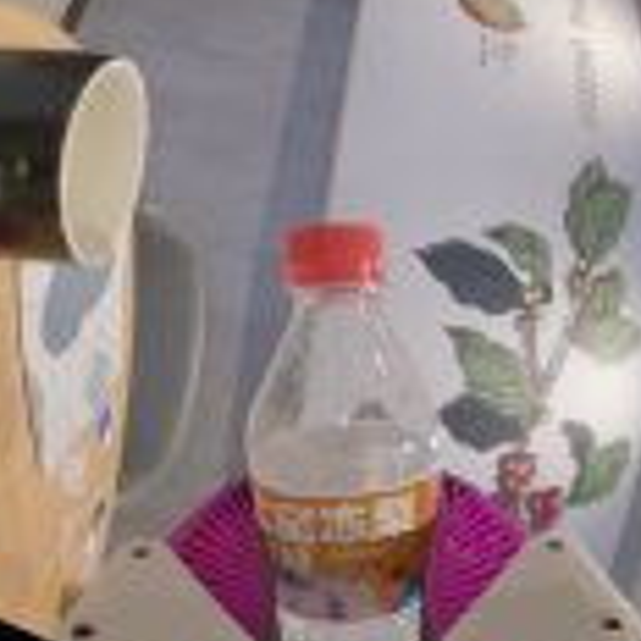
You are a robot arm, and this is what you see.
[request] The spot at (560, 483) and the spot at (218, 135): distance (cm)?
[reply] ~149.6 cm
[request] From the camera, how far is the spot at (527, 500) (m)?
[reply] ~1.321 m
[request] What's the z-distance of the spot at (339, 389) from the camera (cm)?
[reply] ~12.4 cm
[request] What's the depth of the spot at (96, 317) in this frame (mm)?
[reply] ~442 mm
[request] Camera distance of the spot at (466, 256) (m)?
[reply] ~1.313 m
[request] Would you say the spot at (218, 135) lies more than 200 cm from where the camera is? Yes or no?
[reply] no
